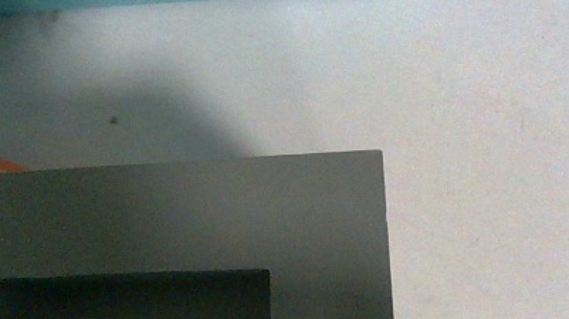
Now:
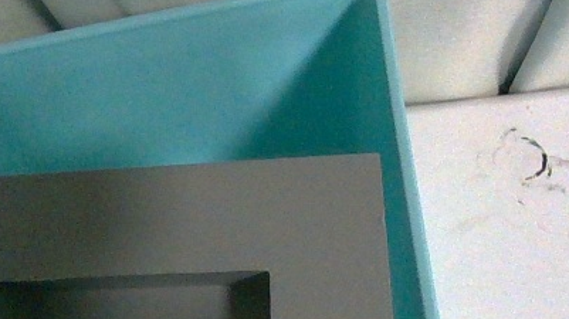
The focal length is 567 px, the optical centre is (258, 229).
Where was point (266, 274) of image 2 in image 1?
moved
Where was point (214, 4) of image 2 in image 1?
out of view
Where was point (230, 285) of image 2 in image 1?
moved
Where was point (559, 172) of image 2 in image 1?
out of view
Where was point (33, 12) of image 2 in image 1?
out of view
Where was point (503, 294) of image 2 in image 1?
out of view
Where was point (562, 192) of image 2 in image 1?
out of view
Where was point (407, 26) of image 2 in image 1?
out of view
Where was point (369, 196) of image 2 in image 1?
moved
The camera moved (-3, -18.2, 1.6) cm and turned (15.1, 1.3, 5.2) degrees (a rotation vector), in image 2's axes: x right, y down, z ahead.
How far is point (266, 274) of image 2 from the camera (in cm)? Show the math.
Same point in image 1: it moved, so can't triangulate
Depth by eye: about 9.2 cm
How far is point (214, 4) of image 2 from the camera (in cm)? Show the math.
Same point in image 1: out of view, so can't triangulate
Depth by eye: about 20.0 cm
